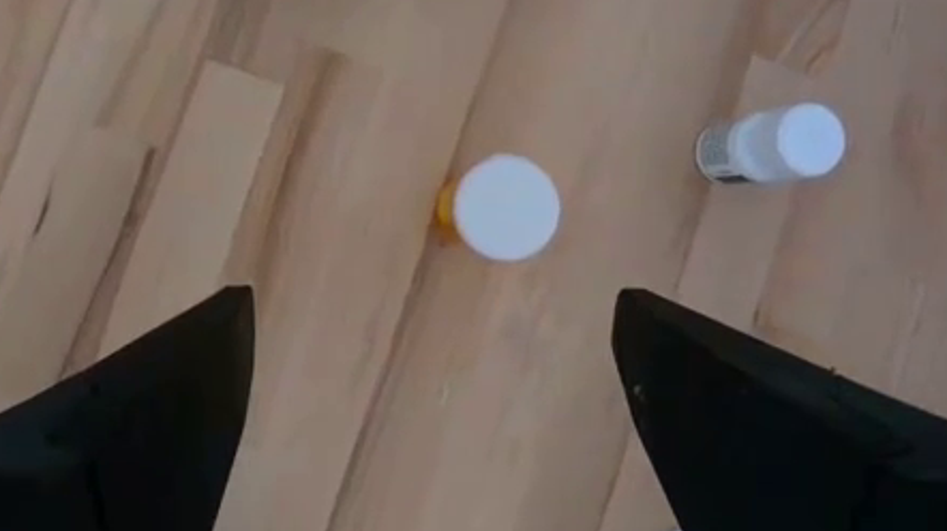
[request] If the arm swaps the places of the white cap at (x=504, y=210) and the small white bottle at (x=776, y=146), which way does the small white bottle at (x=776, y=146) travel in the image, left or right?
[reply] left
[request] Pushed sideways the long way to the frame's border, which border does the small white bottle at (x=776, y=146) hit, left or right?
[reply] left
